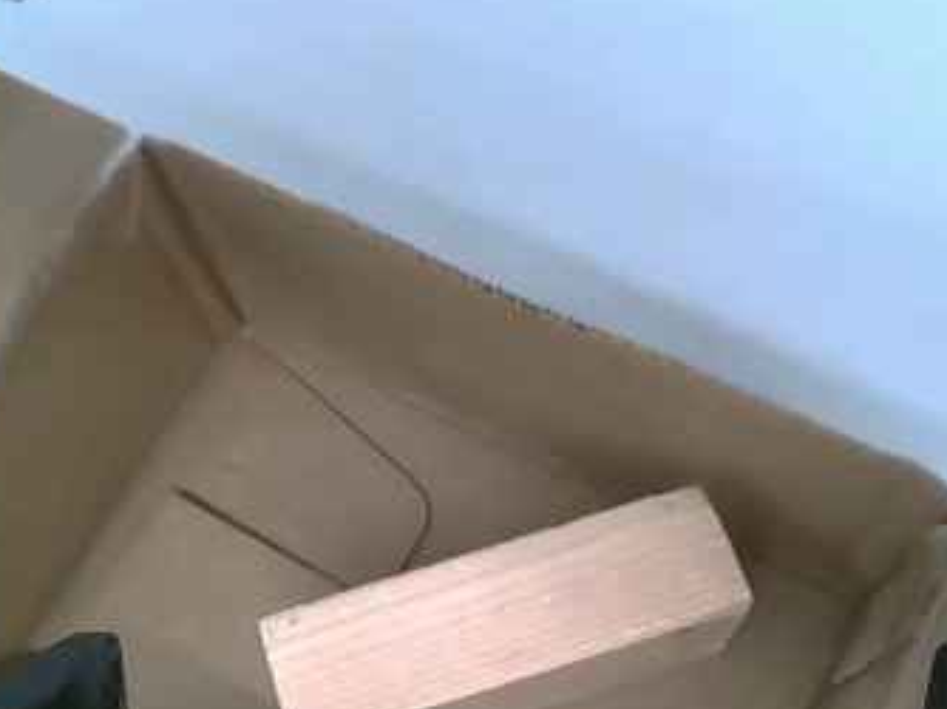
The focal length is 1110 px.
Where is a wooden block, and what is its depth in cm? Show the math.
Location: (594, 605)
Endpoints: (278, 702), (736, 561)
Size in pixels = sqrt((736 - 278)^2 + (702 - 561)^2) = 479 px
Physical size ≈ 12.3 cm
Distance from the camera = focal length * physical size / size in pixels = 1110 * 12.3 / 479 = 28.5 cm
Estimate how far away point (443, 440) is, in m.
0.374
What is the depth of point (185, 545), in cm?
37.1
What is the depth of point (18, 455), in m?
0.312
